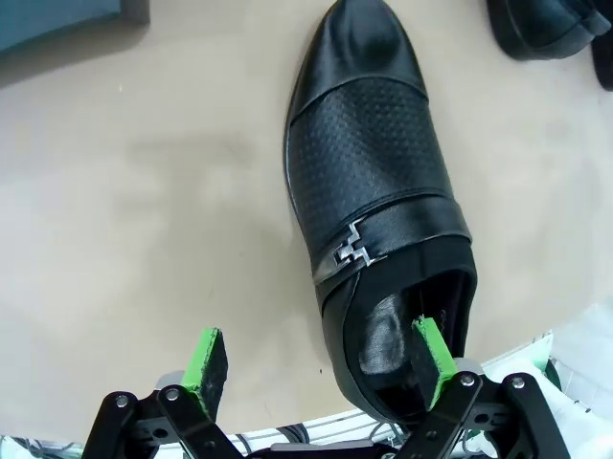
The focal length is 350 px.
i need the depth for pixel x=182, y=15
A: 296 millimeters
B: 184 millimeters

B

Pixel x=338, y=229 vs pixel x=254, y=429: is the first one nearer the camera?
A: No
B: Yes

B

ok so pixel x=511, y=147 and pixel x=60, y=275, which one is further away from the camera in this shot
A: pixel x=511, y=147
B: pixel x=60, y=275

A

What's the depth of pixel x=341, y=129 in this frame?
A: 435 millimeters
B: 178 millimeters
C: 278 millimeters
D: 678 millimeters

B

In the actual world, pixel x=511, y=147 is how far from pixel x=182, y=15?
A: 192 millimeters
B: 278 millimeters

B

Quick sanity check: pixel x=81, y=242 more than 310 millimeters out from the camera?
A: No
B: Yes

A

